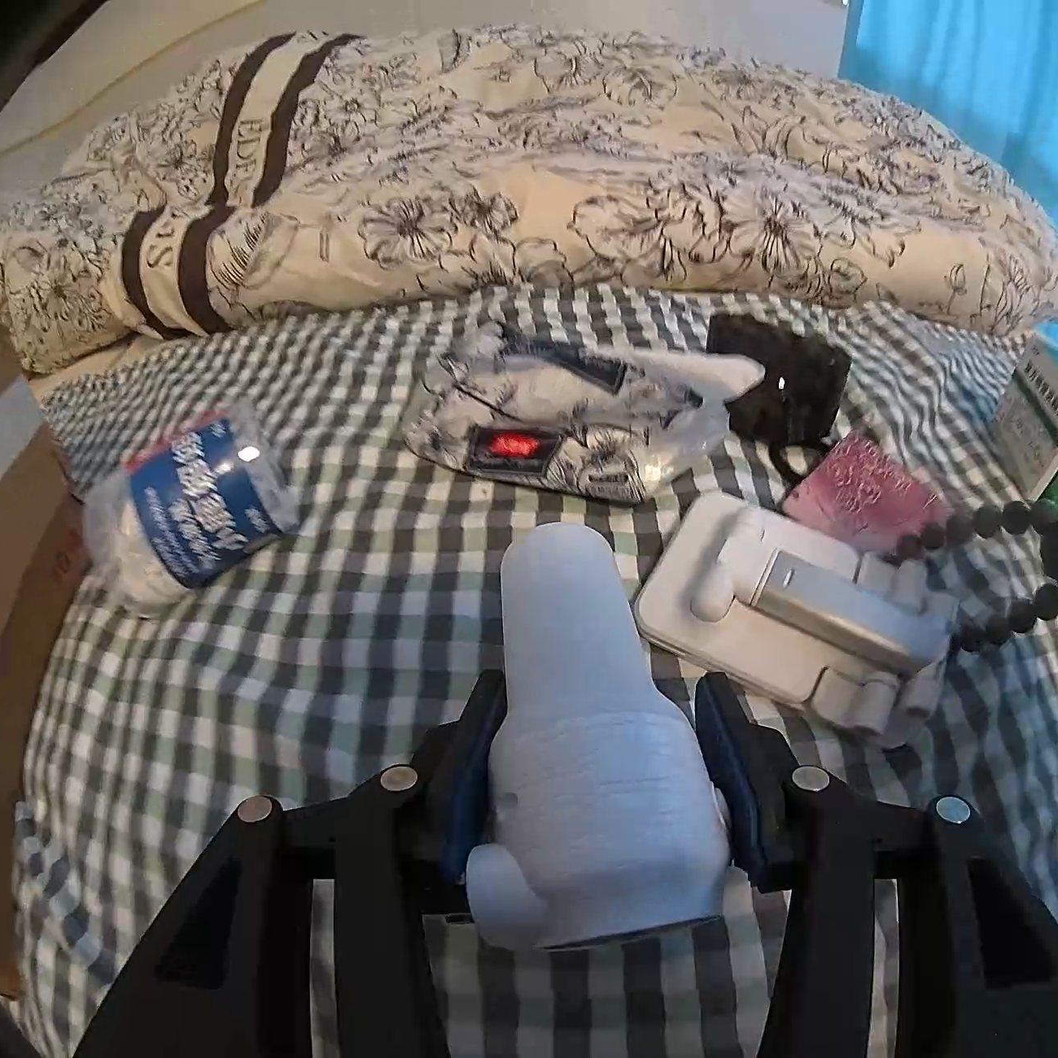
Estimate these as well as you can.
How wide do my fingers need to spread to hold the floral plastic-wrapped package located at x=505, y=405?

2.2 inches

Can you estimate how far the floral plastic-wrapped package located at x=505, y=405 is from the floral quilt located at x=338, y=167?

18.7 inches

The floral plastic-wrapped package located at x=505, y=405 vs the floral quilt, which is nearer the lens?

The floral plastic-wrapped package

